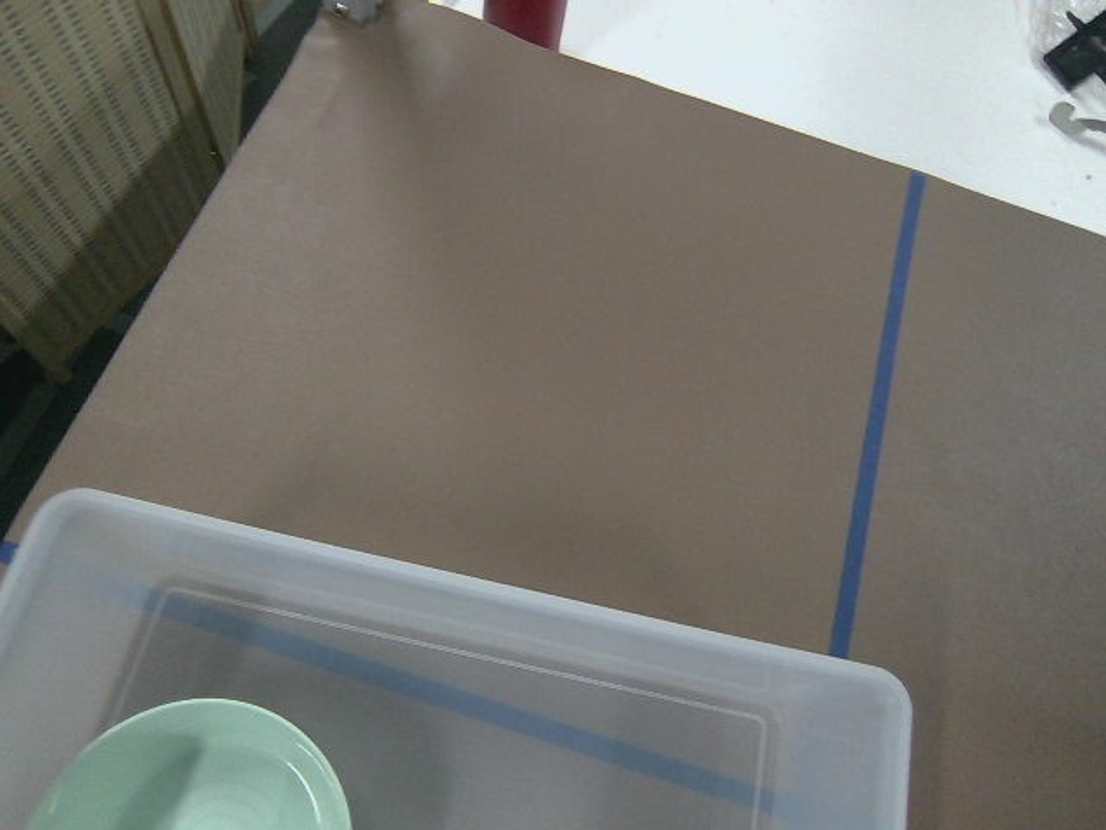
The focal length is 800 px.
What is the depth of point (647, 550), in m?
0.406
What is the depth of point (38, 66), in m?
0.900
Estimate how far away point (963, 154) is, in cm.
64.1
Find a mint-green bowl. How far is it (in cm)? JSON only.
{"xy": [194, 765], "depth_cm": 34.7}
